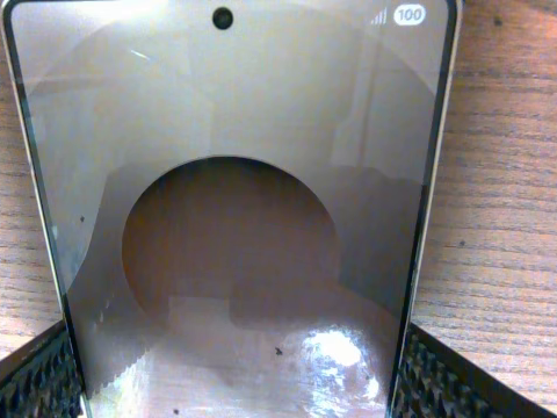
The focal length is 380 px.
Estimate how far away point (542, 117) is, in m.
0.077
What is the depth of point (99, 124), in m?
0.075
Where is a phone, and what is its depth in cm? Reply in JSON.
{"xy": [233, 117], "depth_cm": 7.4}
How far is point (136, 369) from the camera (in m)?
0.096
